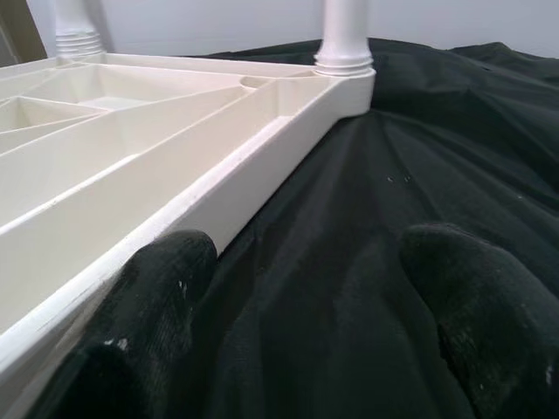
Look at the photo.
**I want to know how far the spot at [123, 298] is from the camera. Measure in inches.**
2.5

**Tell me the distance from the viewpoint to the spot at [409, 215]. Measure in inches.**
7.4

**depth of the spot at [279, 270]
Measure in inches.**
6.2

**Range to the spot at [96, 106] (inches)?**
13.8

